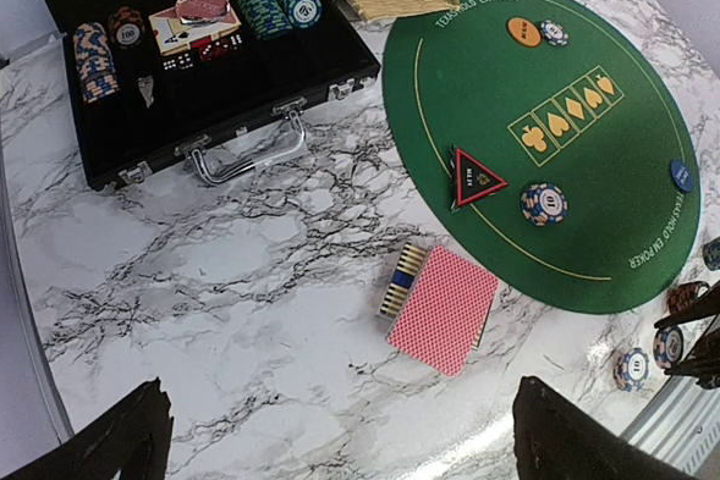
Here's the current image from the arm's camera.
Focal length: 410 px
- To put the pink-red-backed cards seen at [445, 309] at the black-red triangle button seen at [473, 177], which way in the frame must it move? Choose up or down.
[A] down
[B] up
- [B] up
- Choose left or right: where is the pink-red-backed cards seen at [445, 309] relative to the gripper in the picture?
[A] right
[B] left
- [A] right
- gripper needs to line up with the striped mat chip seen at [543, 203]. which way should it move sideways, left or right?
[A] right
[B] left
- [A] right
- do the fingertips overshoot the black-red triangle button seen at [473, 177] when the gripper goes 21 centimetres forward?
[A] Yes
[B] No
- [B] No
